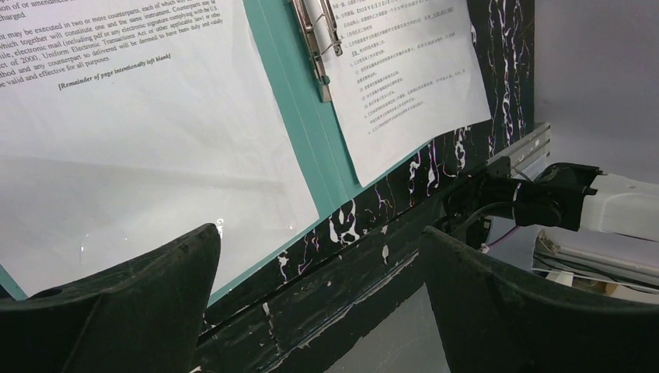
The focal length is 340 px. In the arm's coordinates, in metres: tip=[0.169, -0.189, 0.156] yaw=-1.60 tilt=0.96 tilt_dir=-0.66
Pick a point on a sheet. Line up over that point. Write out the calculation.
Sheet: at (147, 149)
Where the gripper would land: (200, 190)
Offset right in the picture ~ -0.035 m
Offset up in the picture ~ 0.032 m
Picture right, in the arm's axes = (cos(yaw), sin(yaw)) = (cos(-1.60), sin(-1.60)) = (-0.029, -1.000)
Picture up, in the arm's axes = (-sin(yaw), cos(yaw)) = (1.000, -0.029)
Move = offset right * picture right + offset up * picture up = -0.035 * (-0.029, -1.000) + 0.032 * (1.000, -0.029) = (0.033, 0.034) m
New position = tip + move = (0.169, -0.189) + (0.033, 0.034) = (0.202, -0.155) m
Distance to move = sqrt(0.033**2 + 0.034**2) = 0.047 m
Lined up already (within 0.02 m)? 0.047 >= 0.02, so no
